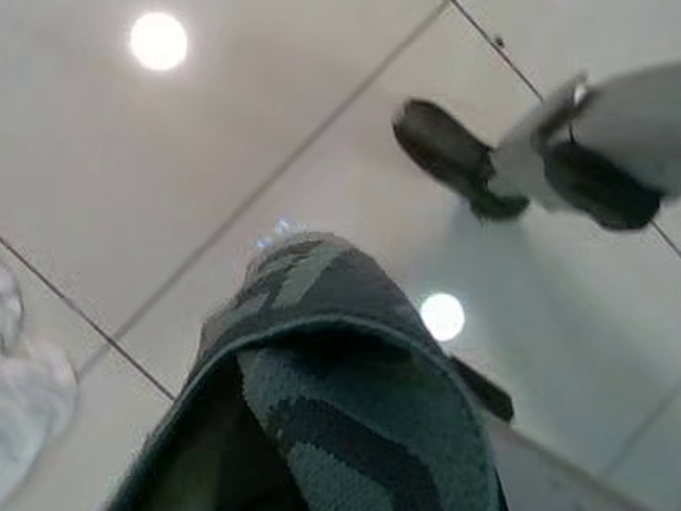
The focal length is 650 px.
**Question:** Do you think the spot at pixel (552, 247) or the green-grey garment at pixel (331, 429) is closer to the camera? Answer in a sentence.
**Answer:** In this photo, of the spot at pixel (552, 247) and the green-grey garment at pixel (331, 429), the one closer to the camera is the green-grey garment at pixel (331, 429).

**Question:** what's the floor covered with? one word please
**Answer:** tiles

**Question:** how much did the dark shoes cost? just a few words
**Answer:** can't tell from the photo

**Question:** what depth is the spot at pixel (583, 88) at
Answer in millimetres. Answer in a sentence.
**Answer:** The distance from the camera to the spot at pixel (583, 88) is 478 millimetres.

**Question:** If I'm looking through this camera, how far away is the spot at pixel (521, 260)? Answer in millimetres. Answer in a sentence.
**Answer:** In this image, the depth of the spot at pixel (521, 260) is roughly 796 millimetres.

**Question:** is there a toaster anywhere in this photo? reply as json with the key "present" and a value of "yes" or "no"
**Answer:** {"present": "no"}

